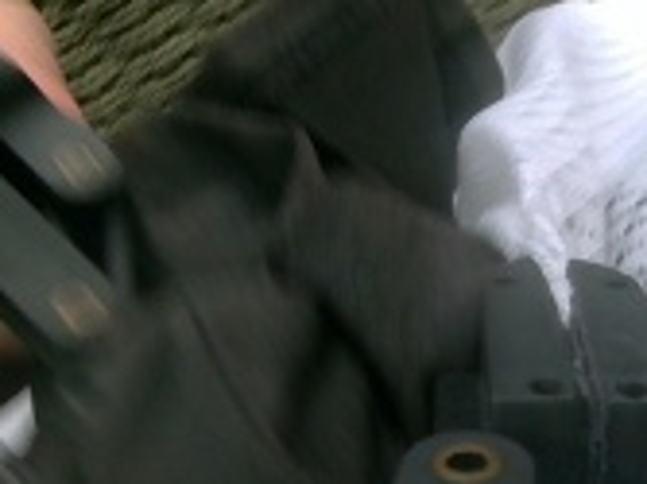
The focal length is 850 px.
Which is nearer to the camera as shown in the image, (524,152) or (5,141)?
(5,141)

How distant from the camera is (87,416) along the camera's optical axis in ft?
0.304

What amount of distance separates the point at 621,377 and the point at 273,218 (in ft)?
0.201

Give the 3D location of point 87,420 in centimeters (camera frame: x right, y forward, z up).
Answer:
(-2.4, 9.2, -1.9)

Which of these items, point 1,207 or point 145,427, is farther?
point 1,207

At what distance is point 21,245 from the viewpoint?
9.8 centimetres

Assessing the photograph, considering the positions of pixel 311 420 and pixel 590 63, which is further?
pixel 590 63

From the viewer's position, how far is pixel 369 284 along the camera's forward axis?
11.9cm

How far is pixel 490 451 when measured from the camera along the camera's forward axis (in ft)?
0.232

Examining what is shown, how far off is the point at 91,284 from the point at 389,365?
0.036m

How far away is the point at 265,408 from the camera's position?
9.8 centimetres

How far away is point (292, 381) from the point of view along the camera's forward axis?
0.105 m

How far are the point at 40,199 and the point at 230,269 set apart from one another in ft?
0.087

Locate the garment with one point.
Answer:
(366, 60)

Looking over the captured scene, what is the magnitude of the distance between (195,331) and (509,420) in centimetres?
4.0

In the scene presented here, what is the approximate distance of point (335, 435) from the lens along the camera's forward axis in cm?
10.2

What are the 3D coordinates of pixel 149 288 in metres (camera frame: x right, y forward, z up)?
(-0.020, 0.104, -0.006)

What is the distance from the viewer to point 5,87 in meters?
0.129
